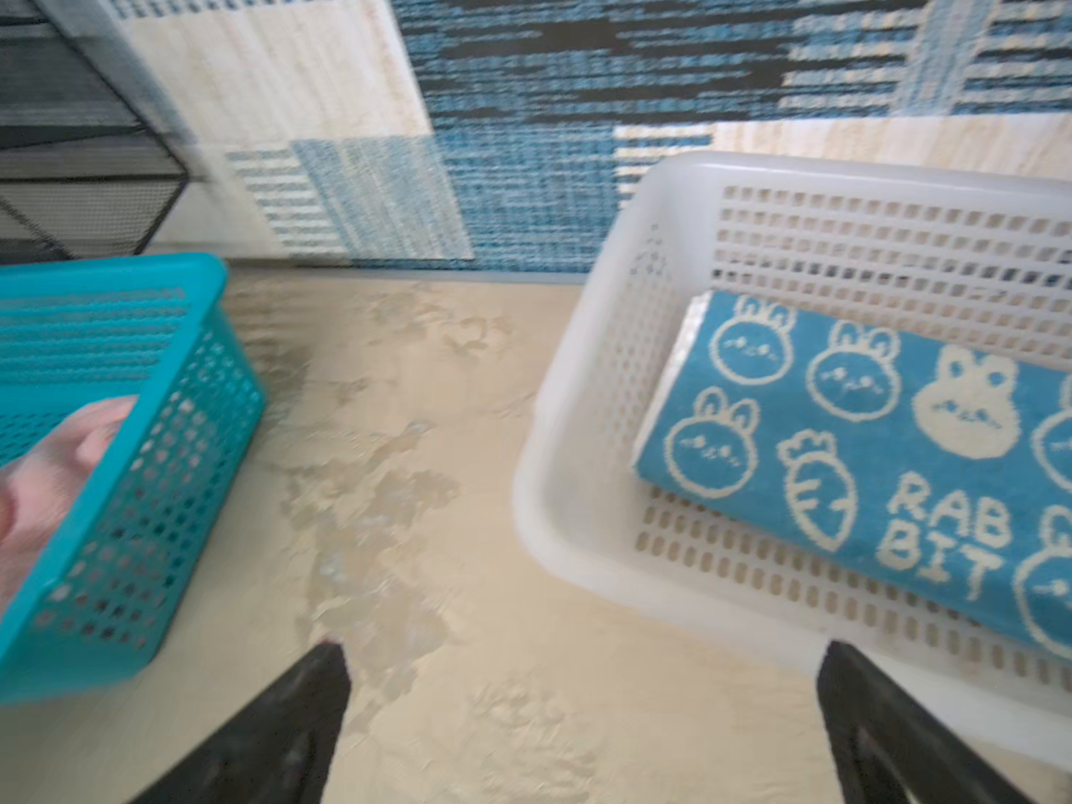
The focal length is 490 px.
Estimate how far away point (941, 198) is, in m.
0.276
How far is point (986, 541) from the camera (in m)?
0.238
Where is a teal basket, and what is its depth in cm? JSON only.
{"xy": [29, 341], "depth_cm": 37.2}
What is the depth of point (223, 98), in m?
0.379
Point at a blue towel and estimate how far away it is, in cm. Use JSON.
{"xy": [1001, 484], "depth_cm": 25.0}
